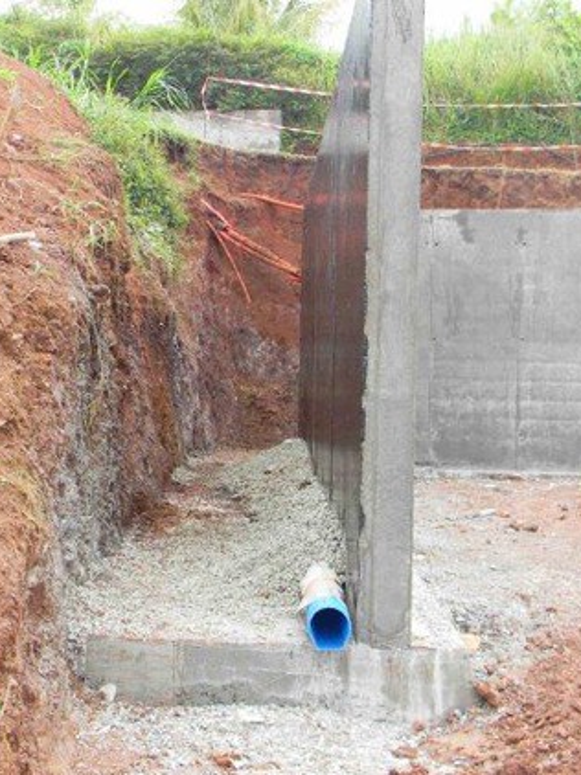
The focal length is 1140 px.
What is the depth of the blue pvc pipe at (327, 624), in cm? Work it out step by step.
Opposite edges: (327, 597), (327, 651)
True size ≈ 21.3 cm
Size in the image = 651 - 597 = 54 px
Distance from the camera = focal length × true size / size in the image = 1140 × 21.3 / 54 = 449.7 cm
